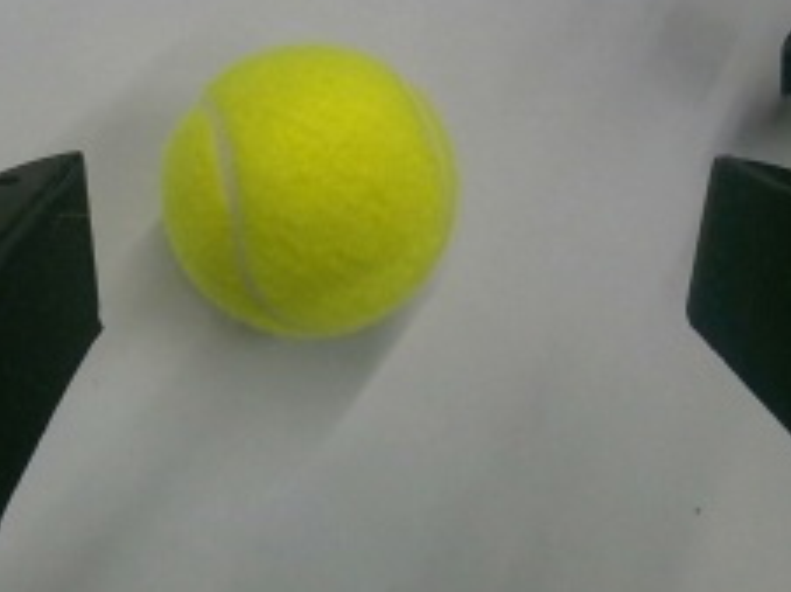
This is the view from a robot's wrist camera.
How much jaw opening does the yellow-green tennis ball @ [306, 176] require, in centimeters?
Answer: Something like 6.0 cm.
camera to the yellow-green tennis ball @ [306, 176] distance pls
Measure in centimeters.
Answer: 14.5 cm or so.
